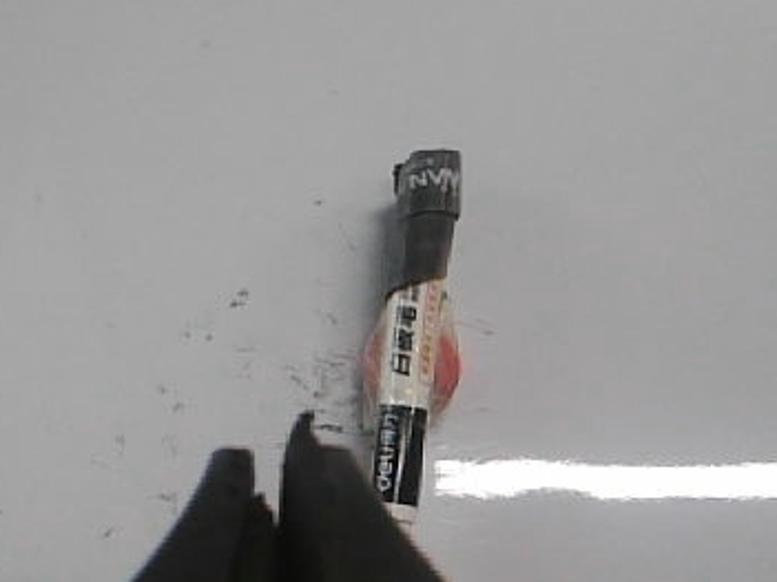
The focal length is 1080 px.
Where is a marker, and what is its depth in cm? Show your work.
Position in the image: (410, 355)
Opposite edges: (411, 156), (411, 521)
Size in pixels = 521 - 156 = 365 px
Physical size ~ 10.9 cm
Distance = focal length * physical size / size in pixels = 1080 * 10.9 / 365 = 32.3 cm
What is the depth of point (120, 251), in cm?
35.8
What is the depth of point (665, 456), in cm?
32.9
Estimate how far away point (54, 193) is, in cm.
36.6
